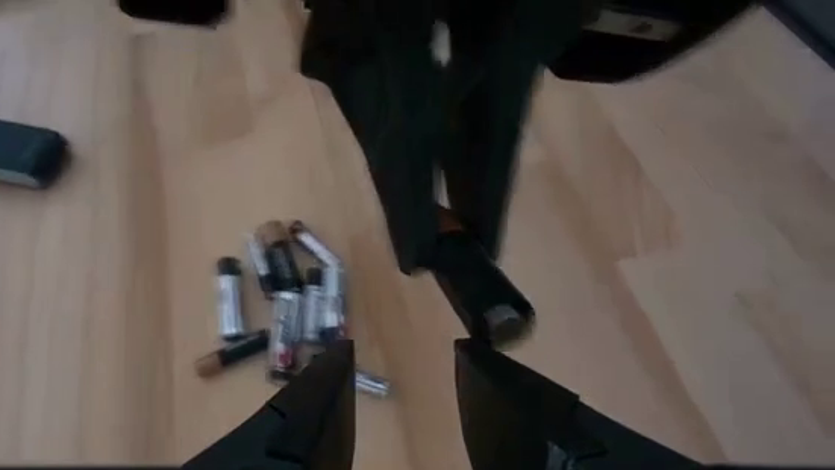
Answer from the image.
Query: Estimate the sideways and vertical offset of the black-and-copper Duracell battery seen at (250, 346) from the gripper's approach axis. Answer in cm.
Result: 6.5 to the left, then 6.8 down
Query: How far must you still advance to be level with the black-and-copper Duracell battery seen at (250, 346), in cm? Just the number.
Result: 13.6
